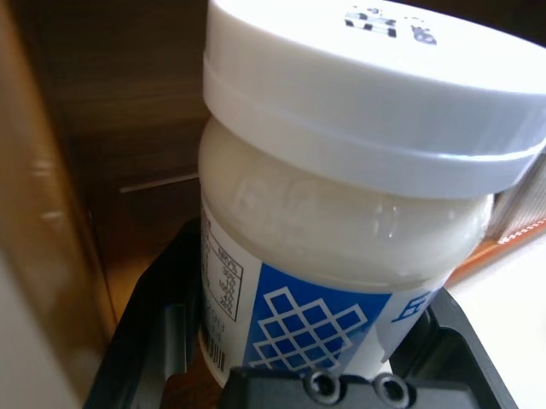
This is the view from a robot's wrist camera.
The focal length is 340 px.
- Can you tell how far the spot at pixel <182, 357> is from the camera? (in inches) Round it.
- 3 in.
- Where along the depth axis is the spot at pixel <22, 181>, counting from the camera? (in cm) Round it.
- 6 cm.
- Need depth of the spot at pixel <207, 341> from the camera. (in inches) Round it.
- 3 in.
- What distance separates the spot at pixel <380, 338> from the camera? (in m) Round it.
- 0.07 m.
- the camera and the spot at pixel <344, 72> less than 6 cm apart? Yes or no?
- Yes.
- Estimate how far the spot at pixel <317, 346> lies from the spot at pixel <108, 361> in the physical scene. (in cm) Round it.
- 4 cm.
